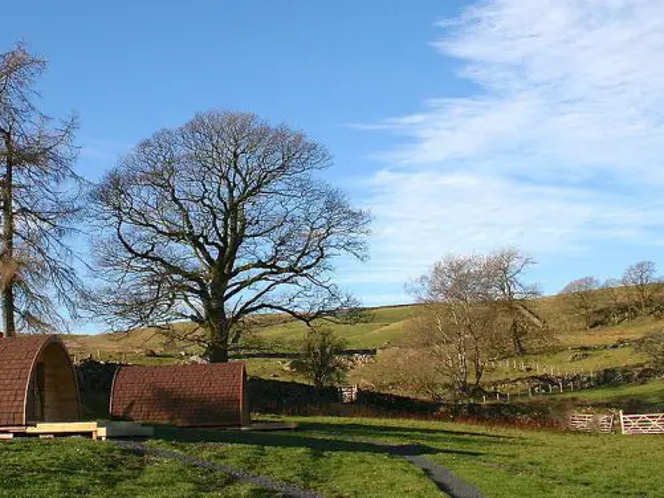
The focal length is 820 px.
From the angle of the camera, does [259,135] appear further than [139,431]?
Yes

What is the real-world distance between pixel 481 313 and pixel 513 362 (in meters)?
21.9

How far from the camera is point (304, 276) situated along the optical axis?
4413 cm

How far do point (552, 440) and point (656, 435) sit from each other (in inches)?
370

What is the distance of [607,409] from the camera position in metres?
48.8

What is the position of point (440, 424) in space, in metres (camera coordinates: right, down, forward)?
(5.39, 8.72, 40.78)

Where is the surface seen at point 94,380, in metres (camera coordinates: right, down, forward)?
(-12.16, 6.76, 41.63)

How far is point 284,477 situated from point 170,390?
14516 mm

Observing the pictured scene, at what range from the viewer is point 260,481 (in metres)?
16.9

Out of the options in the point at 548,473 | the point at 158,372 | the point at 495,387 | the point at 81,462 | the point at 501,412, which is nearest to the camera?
the point at 81,462

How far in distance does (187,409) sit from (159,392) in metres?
1.40

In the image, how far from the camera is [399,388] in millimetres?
54452

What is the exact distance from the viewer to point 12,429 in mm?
22582

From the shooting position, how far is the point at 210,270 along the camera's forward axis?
43435mm

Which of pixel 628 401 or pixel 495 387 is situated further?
pixel 495 387

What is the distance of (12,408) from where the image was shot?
22.7 m

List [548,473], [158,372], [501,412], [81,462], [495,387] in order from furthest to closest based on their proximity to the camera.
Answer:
[495,387] > [501,412] > [158,372] > [548,473] > [81,462]

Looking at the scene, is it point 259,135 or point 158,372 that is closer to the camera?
point 158,372

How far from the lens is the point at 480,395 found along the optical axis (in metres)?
59.8

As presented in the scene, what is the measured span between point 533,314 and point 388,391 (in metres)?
30.3

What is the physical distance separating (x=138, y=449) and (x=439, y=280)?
37.7 m

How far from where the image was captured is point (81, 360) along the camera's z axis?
44.8 meters

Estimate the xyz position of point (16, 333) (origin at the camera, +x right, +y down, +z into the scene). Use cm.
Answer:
(-1312, 350, 3369)
